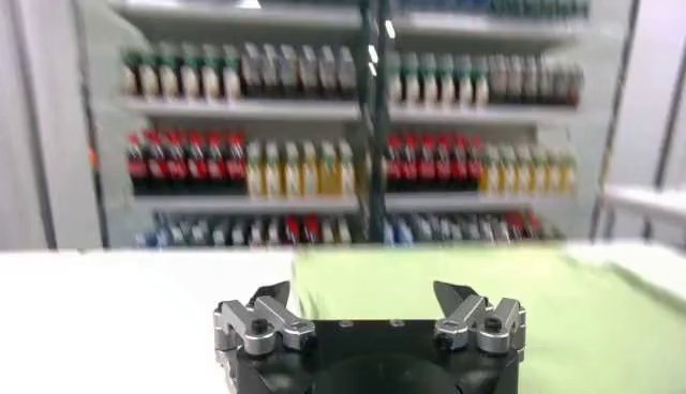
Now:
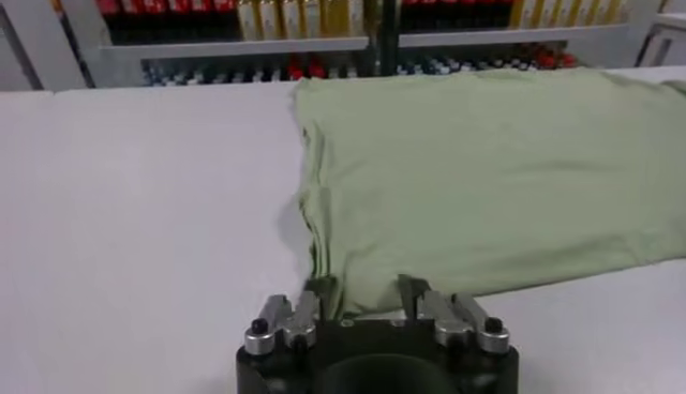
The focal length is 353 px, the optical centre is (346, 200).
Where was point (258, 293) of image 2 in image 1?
out of view
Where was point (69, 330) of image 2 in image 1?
out of view
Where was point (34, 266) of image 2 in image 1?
out of view
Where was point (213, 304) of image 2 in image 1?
out of view
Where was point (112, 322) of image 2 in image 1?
out of view
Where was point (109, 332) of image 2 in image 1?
out of view
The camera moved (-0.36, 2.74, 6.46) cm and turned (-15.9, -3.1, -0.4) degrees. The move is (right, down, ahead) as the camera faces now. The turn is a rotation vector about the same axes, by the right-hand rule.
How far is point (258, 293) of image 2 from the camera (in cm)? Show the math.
Same point in image 1: out of view, so can't triangulate
Depth by eye ≈ 25.3 cm
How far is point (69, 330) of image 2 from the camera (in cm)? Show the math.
Same point in image 1: out of view, so can't triangulate
Depth by eye ≈ 23.0 cm
